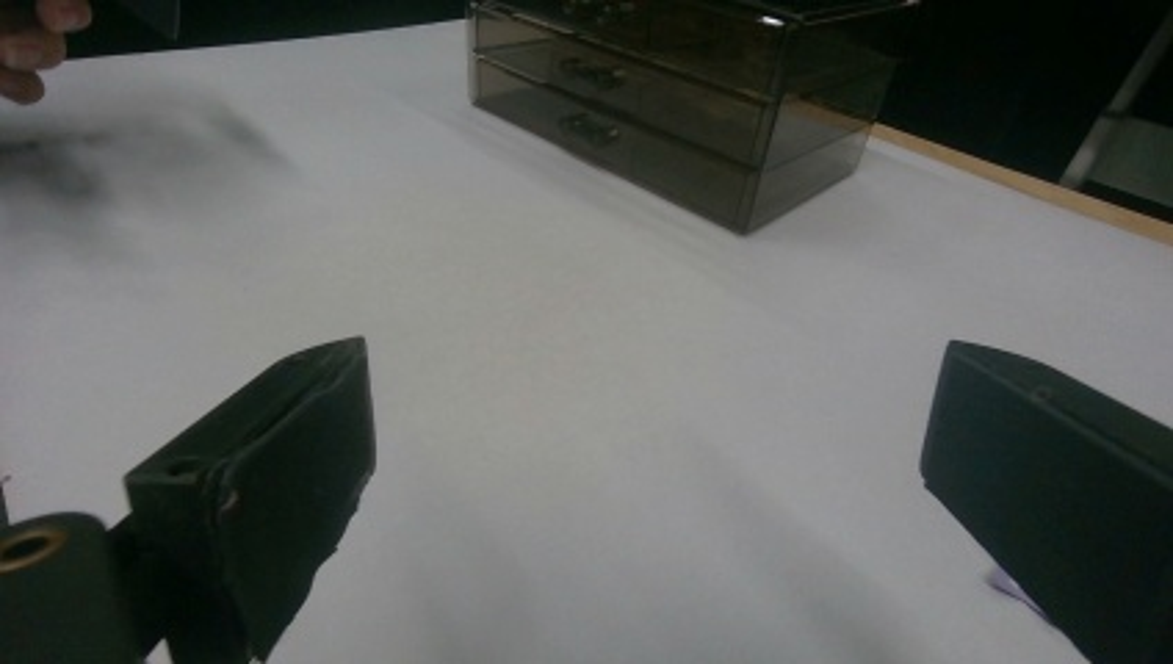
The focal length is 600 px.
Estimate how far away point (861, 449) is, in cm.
20.5
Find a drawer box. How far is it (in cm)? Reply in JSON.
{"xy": [679, 95], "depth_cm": 30.1}
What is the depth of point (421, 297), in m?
0.253
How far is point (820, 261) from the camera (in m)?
0.297
